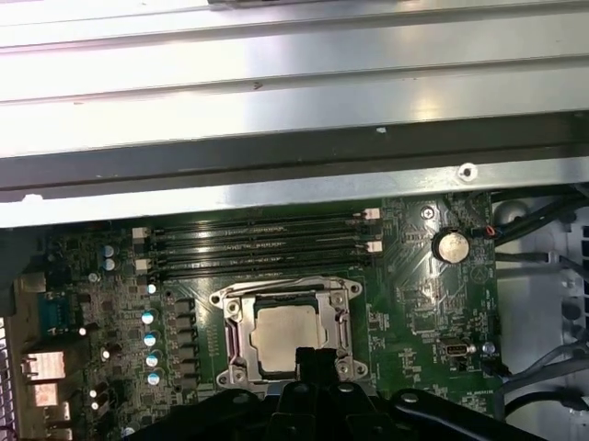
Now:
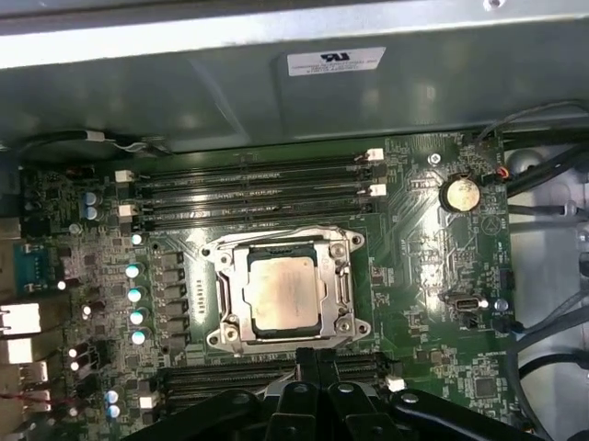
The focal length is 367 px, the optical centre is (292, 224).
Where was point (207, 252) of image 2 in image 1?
[217, 299]
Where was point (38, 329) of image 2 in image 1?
[62, 375]
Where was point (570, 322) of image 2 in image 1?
[548, 374]
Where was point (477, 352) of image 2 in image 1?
[466, 391]
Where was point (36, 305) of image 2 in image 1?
[61, 353]
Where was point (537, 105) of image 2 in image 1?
hidden
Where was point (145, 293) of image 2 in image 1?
[159, 336]
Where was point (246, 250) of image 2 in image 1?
[252, 298]
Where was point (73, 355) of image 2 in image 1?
[93, 395]
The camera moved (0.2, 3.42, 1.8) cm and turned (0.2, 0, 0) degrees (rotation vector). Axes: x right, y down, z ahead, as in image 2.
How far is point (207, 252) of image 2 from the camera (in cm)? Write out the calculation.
Match in image 1: (217, 299)
Lens distortion: small
Without the rotation = (217, 299) rotated by (-0.2, 0, 0) degrees = (217, 300)
Shift in y = 300 − 252 = 48 px
Pixels from centre = 300 − 224 = 76 px
Depth = (focal length × move down − pixels from centre × move ahead) / shift = (367 × 3.42 − 76 × 1.8) / 48 = (1255.14 − 136.8) / 48 = 1118.34 / 48 = 23.3 cm
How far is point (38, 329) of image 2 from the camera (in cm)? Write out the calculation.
Match in image 1: (62, 375)
Lens distortion: small
Without the rotation = (62, 375) rotated by (-0.2, 0, 0) degrees = (62, 377)
Shift in y = 377 − 329 = 48 px
Pixels from centre = 377 − 224 = 153 px
Depth = (focal length × move down − pixels from centre × move ahead) / shift = (367 × 3.42 − 153 × 1.8) / 48 = (1255.14 − 275.4) / 48 = 979.74 / 48 = 20.4 cm
